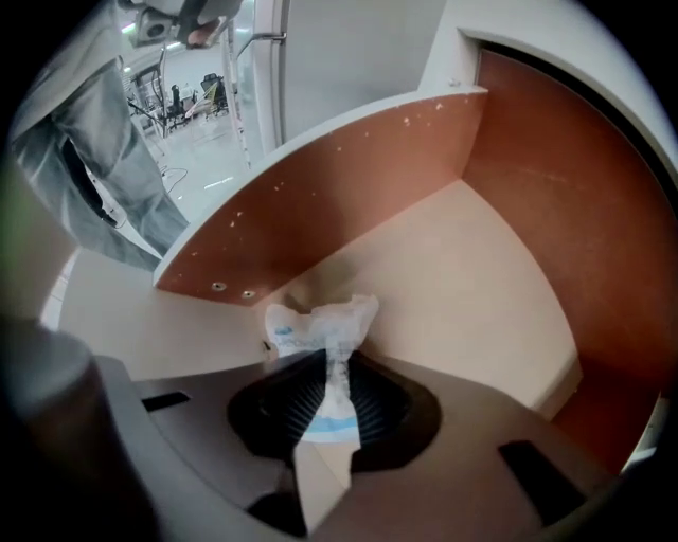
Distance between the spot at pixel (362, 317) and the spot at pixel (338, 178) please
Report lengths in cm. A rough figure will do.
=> Close to 9 centimetres.
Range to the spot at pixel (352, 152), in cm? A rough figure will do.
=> It's about 7 centimetres away.
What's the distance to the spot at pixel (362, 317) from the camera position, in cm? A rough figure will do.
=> Estimated at 11 centimetres.
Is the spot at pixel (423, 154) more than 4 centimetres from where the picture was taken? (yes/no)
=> Yes.
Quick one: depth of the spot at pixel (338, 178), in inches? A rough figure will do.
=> Looks like 3 inches.
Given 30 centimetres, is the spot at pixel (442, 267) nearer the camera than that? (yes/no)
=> Yes.
